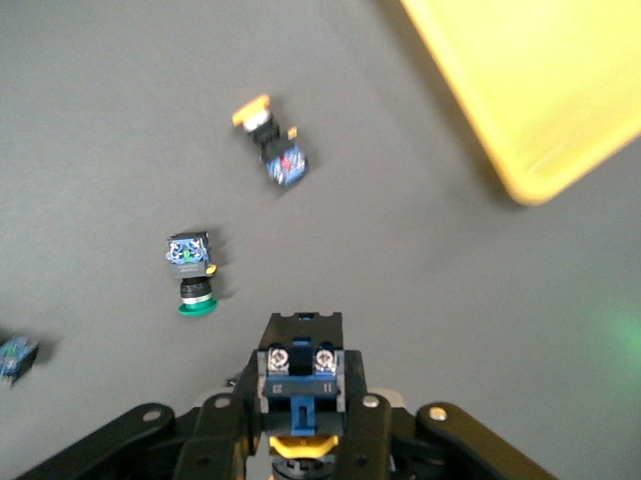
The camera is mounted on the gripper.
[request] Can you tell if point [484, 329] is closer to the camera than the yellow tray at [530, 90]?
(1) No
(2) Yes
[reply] 1
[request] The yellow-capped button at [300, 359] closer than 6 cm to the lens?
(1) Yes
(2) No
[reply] 2
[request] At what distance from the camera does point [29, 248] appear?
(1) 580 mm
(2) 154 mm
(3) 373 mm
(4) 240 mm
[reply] 3
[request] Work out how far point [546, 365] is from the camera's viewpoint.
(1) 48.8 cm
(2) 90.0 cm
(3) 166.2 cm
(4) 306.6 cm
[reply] 1
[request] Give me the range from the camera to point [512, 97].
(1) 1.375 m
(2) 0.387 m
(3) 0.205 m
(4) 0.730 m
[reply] 2
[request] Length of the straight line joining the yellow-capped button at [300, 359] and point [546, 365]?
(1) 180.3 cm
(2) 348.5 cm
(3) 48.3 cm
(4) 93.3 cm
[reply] 3
